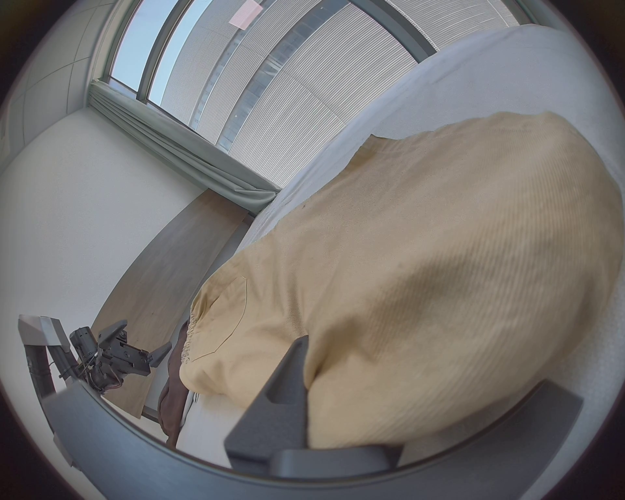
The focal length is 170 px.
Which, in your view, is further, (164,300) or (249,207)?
(249,207)

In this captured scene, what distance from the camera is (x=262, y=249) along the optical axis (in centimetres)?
22.7

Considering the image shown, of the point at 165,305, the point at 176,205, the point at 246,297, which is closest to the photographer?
the point at 246,297

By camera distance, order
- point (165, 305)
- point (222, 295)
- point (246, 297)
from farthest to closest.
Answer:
point (165, 305) > point (222, 295) > point (246, 297)

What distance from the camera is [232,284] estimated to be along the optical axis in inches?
9.71

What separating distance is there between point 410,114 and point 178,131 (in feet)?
4.455

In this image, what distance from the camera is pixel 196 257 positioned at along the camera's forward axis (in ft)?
2.921

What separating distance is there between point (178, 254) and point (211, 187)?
20.50 inches

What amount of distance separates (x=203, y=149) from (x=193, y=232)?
0.565 meters

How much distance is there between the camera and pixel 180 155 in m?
0.893

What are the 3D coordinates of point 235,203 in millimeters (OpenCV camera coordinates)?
(-597, -372, 1242)

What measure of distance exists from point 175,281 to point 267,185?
2.760ft

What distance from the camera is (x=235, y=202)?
1.126 metres

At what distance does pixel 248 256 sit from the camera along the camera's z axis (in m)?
0.244

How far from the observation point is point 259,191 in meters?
1.106

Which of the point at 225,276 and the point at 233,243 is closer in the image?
the point at 225,276

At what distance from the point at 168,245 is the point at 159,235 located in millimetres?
90

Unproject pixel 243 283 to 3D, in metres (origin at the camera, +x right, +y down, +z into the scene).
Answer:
(-0.095, 0.046, 0.224)

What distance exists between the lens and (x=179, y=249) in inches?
33.27

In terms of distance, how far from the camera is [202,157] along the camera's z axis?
3.070 feet

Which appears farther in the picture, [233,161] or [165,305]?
[233,161]

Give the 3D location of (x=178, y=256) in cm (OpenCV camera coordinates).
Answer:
(-76.9, 3.1, 82.4)

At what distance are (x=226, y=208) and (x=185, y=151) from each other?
0.513 metres
